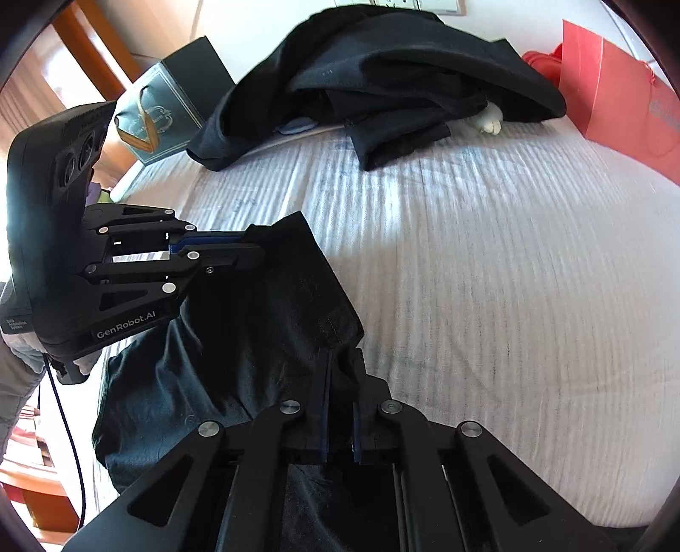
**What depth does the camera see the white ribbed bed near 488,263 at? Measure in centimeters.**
14.3 centimeters

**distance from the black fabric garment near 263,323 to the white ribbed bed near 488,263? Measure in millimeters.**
148 millimeters

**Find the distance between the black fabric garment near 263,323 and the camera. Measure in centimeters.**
16.0 centimeters

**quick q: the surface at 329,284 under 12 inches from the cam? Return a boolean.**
true

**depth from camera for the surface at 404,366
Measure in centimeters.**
13.3 centimeters

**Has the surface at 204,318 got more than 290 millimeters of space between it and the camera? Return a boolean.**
false

